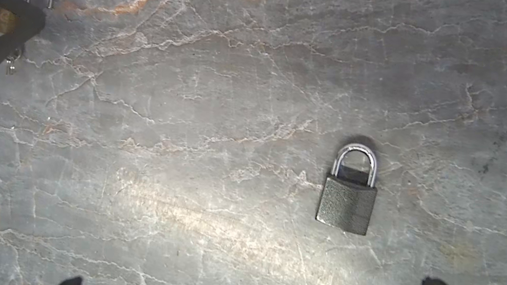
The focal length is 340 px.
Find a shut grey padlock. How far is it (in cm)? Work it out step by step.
Location: (345, 202)
Opposite edges: (324, 179), (377, 192)
Size in pixels = sqrt((377 - 324)^2 + (192 - 179)^2) = 55 px
Physical size ≈ 3.2 cm
Distance from the camera = focal length * physical size / size in pixels = 340 * 3.2 / 55 = 19.8 cm
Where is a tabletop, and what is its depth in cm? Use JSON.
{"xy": [499, 20], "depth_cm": 20.3}
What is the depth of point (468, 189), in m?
0.21
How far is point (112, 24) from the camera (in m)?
0.25
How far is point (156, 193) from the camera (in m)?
0.25
